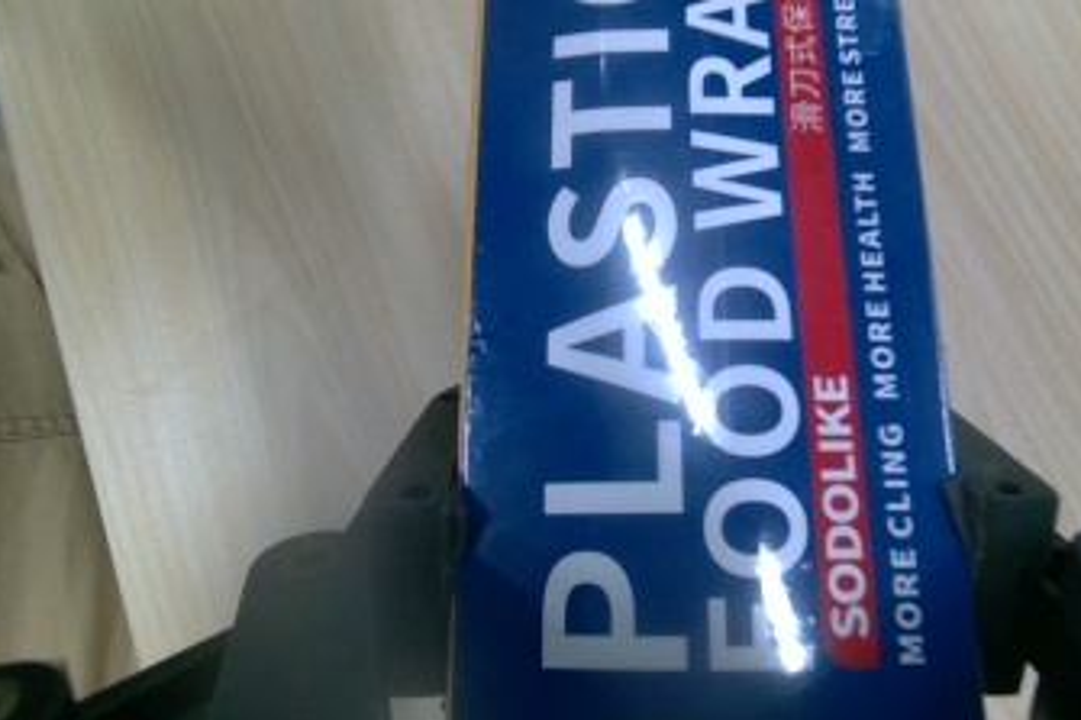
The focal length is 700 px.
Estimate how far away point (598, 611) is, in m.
0.06
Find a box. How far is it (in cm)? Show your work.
Position in the image: (714, 611)
Endpoints: (466, 387), (943, 387)
Size in the image = 943 - 466 = 477 px
Real size ≈ 4.5 cm
Distance = focal length · real size / size in the image = 700 · 4.5 / 477 = 6.6 cm
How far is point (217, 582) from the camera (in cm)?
20.8
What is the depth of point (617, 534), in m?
0.06
